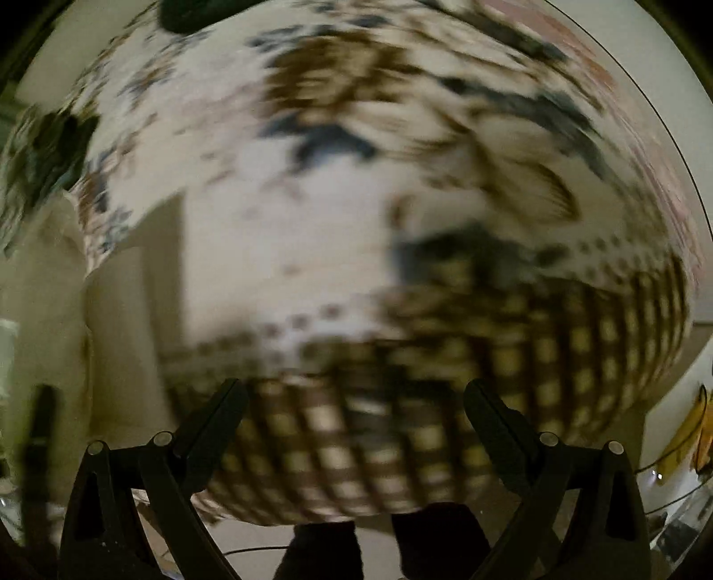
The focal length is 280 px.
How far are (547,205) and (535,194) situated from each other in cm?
1.5

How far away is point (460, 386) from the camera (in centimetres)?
21.1

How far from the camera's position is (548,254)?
0.640 feet

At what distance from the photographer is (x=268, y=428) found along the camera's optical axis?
236 mm

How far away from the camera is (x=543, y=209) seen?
193 mm

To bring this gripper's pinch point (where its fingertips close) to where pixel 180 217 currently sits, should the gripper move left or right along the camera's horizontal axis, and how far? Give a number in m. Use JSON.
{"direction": "left", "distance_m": 0.201}

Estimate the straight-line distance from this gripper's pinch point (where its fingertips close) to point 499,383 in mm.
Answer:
146

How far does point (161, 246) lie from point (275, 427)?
0.801 feet

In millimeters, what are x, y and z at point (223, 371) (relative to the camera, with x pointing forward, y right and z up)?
(246, -130, -69)

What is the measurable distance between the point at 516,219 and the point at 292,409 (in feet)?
0.86

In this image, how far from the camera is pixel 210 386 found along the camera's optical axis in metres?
0.25

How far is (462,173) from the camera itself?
8.29 inches

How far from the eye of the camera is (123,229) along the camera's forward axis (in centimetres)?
27.7

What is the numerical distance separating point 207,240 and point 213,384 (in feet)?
0.49

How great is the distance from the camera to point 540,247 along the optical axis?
197mm

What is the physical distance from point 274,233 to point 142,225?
0.21 metres

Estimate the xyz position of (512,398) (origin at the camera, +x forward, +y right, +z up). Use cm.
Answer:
(19.8, 13.7, -8.3)

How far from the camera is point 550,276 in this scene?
196 mm

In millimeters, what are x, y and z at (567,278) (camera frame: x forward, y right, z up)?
(191, 192, 21)

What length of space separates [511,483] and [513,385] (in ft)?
0.58
